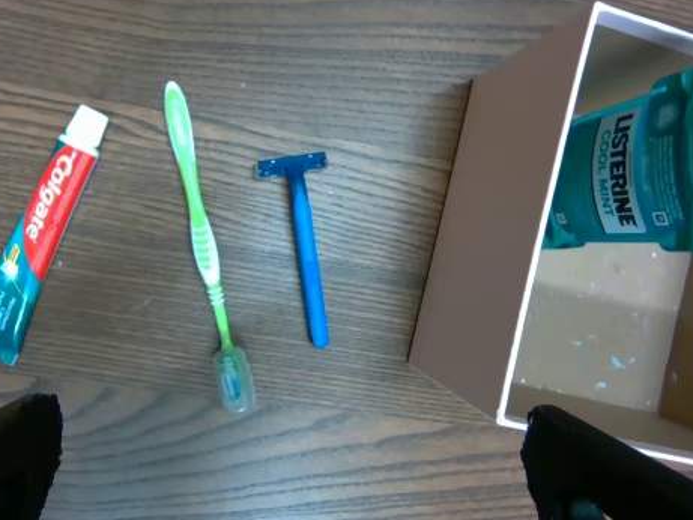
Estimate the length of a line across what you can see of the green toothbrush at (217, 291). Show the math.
Actual span ≈ 18.5 cm
Endpoints: (176, 85), (241, 411)
Span in pixels = √((241 − 176)² + (411 − 85)²) = 332 px
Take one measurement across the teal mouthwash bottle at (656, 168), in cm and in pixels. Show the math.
Actual span ≈ 6.7 cm
Endpoints: (656, 83), (656, 241)
Span in pixels = 241 − 83 = 158 px
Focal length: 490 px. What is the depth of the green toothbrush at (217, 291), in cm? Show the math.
Depth = focal length × actual span / span in pixels = 490 × 18.5 / 332 = 27.3 cm
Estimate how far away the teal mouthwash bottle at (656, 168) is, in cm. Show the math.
Depth = focal length × actual span / span in pixels = 490 × 6.7 / 158 = 20.8 cm
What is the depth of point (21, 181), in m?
0.27
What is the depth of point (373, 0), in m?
0.30
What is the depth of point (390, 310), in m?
0.30
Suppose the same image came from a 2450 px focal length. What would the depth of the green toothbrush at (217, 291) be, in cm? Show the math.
Depth = focal length × actual span / span in pixels = 2450 × 18.5 / 332 = 136.5 cm
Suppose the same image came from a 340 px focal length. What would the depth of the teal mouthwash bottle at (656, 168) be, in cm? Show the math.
Depth = focal length × actual span / span in pixels = 340 × 6.7 / 158 = 14.4 cm
